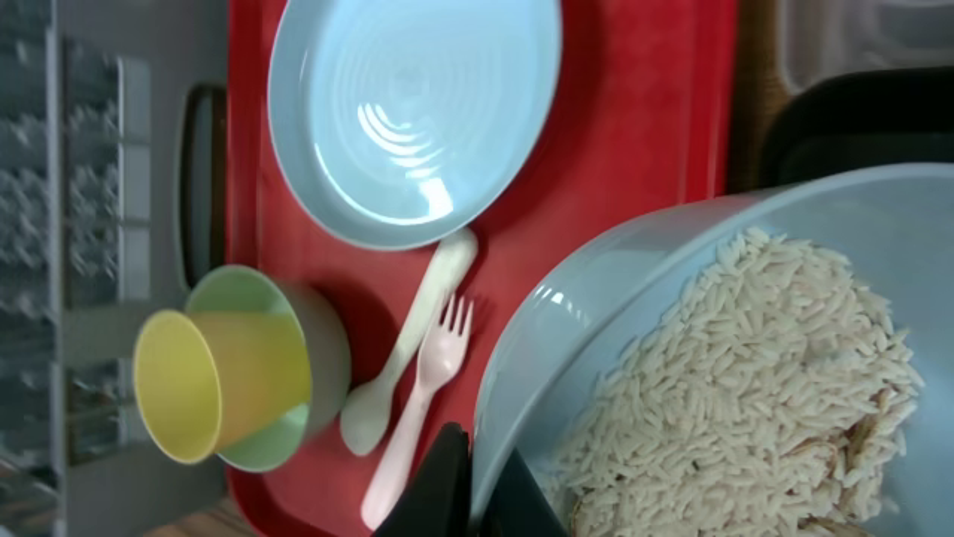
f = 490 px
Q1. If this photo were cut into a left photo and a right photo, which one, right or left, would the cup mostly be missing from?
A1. right

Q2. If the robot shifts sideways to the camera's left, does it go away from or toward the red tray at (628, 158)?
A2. away from

